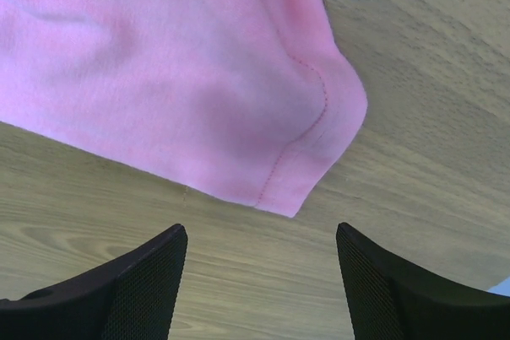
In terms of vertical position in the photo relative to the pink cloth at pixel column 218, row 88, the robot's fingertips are further down.
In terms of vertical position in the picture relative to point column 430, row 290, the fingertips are further up.
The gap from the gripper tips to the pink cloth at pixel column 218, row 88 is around 0.06 metres.
